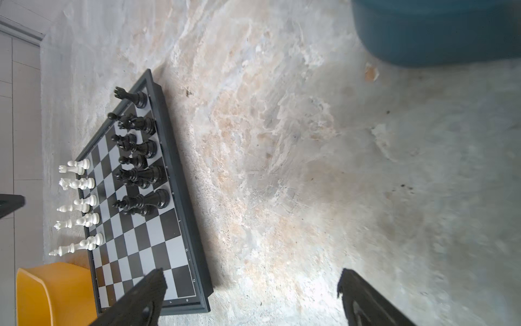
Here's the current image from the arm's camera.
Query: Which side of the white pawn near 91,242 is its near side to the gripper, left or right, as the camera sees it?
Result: right
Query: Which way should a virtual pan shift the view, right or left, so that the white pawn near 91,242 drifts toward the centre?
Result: left
